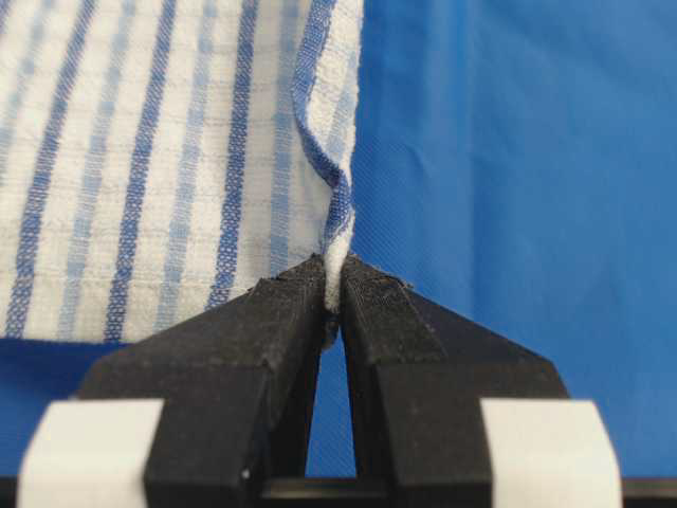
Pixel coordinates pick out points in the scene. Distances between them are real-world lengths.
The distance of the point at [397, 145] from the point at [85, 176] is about 0.101m.
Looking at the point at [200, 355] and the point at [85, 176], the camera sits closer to the point at [200, 355].
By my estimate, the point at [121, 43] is 0.213m from the camera.
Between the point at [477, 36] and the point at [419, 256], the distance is 0.090m.
